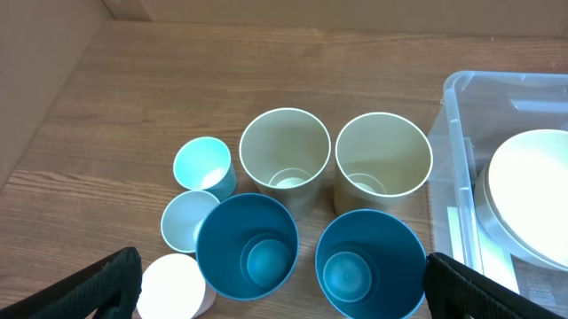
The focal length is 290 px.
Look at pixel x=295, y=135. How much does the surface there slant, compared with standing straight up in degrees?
2°.
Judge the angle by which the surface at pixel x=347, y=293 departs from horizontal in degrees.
1°.
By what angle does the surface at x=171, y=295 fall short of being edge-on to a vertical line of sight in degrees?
76°.
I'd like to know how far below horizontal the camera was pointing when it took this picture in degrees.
64°.
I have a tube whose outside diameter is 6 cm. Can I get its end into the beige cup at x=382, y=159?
Yes.
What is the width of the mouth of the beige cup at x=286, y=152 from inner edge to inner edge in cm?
9 cm.
